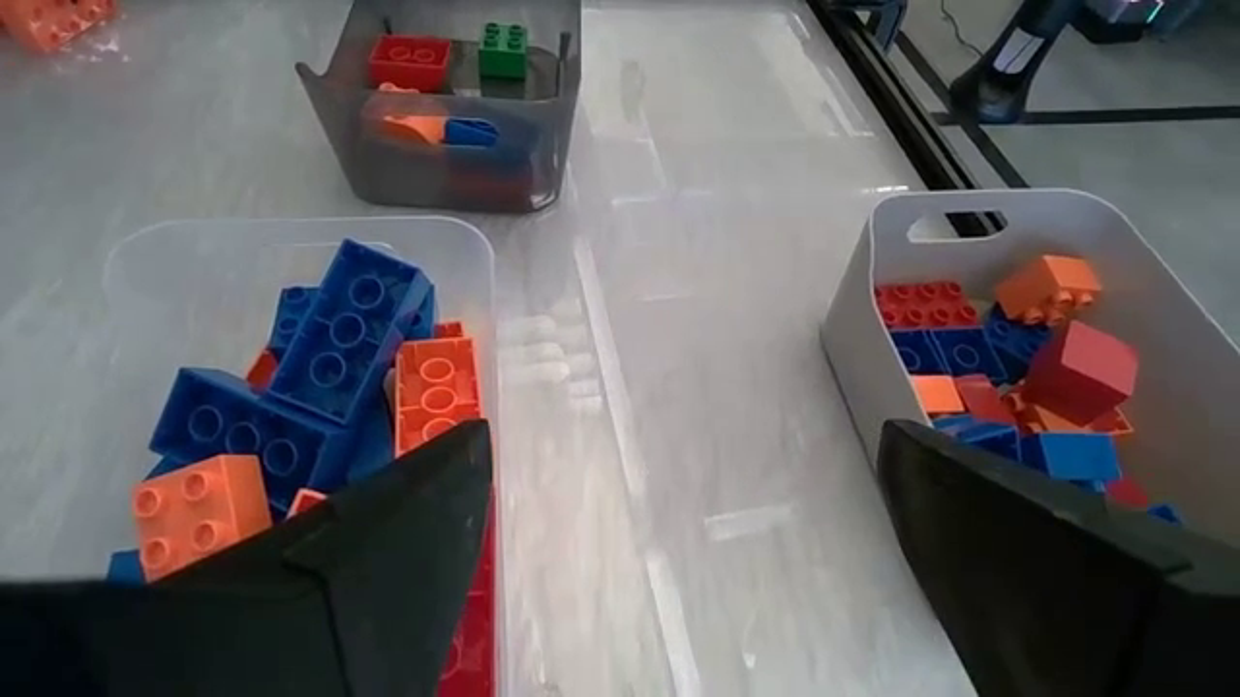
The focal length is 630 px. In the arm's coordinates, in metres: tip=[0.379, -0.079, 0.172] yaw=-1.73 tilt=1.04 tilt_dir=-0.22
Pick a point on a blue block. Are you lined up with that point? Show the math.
Blue block: pixel (450, 132)
Going straight down, the gripper lands at: (599, 673)
Gap right in the image ≈ -0.094 m
Gap up in the image ≈ 0.248 m
Image right, in the arm's axes = (cos(yaw), sin(yaw)) = (cos(-1.73), sin(-1.73)) = (-0.159, -0.987)
Image up, in the arm's axes = (-sin(yaw), cos(yaw)) = (0.987, -0.159)
Move = gap right * image right + gap up * image up = -0.094 * (-0.159, -0.987) + 0.248 * (0.987, -0.159) = (0.260, 0.053) m
Goal = tip + move = (0.379, -0.079) + (0.260, 0.053) = (0.639, -0.026) m
Distance to move = sqrt(0.260^2 + 0.053^2) = 0.265 m
Lined up (within 0.02 m)? 0.265 >= 0.02, so no
